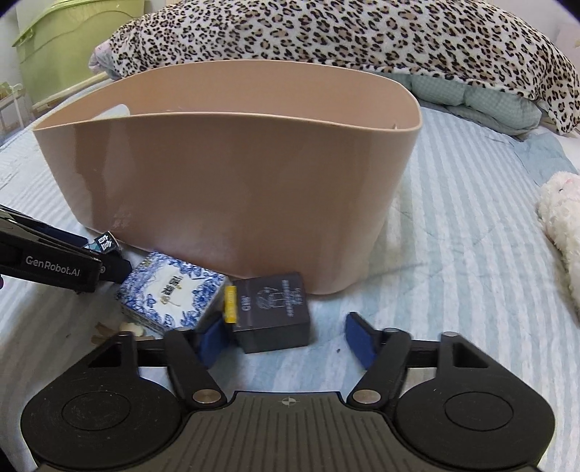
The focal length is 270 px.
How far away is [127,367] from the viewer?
63 mm

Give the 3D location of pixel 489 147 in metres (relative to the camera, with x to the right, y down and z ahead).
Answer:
(0.379, -0.202, 0.380)

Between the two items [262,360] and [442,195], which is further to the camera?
[442,195]

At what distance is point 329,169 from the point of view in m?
0.099

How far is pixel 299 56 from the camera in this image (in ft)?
1.653

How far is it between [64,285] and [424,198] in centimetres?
30.6

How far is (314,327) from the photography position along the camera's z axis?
158 mm

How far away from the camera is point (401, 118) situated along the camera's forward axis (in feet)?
0.537

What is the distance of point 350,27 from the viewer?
1.375ft

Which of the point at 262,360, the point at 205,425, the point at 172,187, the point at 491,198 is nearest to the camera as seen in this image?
the point at 205,425

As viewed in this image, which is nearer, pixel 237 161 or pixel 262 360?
pixel 237 161

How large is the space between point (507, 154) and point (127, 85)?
24.88 inches

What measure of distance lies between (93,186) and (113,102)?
0.159 m

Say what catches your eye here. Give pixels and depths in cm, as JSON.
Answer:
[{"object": "dark box", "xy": [272, 312], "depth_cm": 13.4}]

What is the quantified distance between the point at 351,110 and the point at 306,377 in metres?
0.240

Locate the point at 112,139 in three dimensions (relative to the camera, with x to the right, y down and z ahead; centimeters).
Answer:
(-8.8, -5.8, 10.6)

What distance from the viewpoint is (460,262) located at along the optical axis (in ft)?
0.628

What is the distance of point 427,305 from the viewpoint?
6.56 inches
